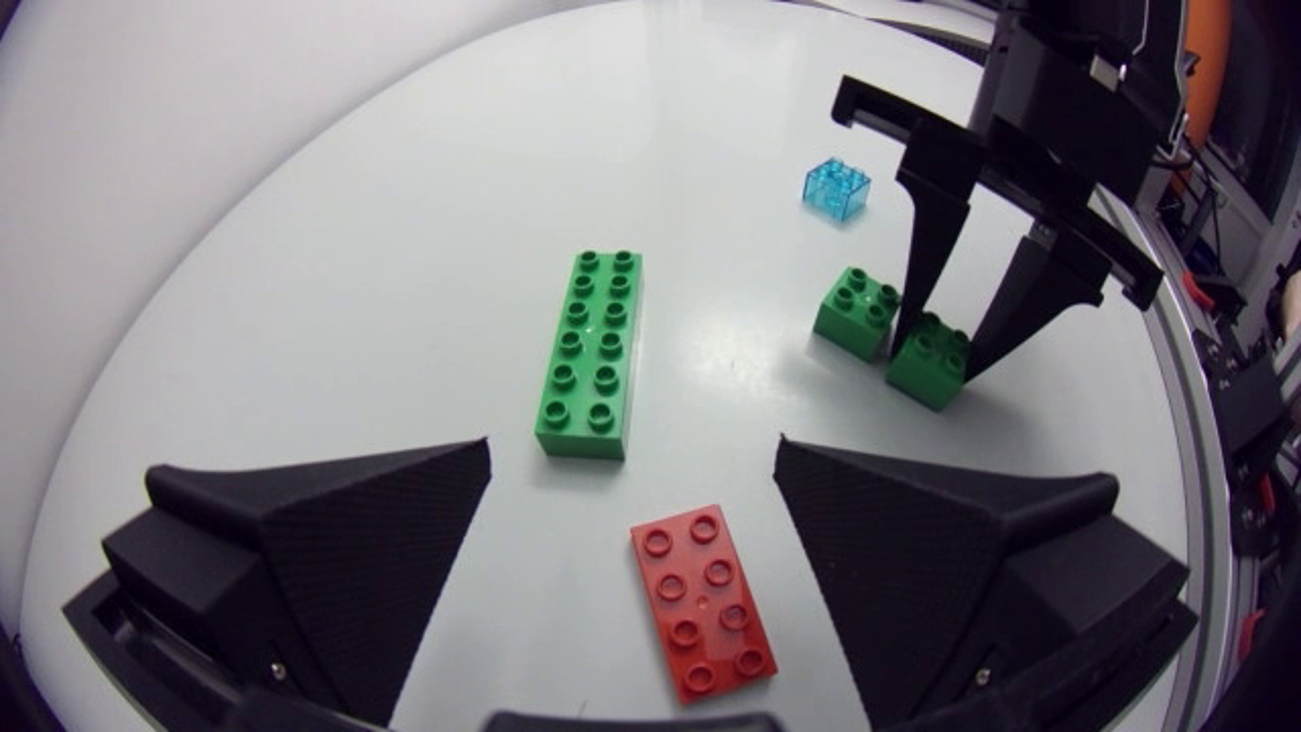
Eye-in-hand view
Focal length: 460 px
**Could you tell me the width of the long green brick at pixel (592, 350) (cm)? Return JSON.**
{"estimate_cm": 3.1}

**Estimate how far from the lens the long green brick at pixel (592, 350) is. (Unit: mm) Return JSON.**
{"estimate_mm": 181}

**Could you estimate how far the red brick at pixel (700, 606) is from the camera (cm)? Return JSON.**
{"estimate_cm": 12.5}

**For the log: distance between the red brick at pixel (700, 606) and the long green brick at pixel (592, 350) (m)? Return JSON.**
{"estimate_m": 0.103}

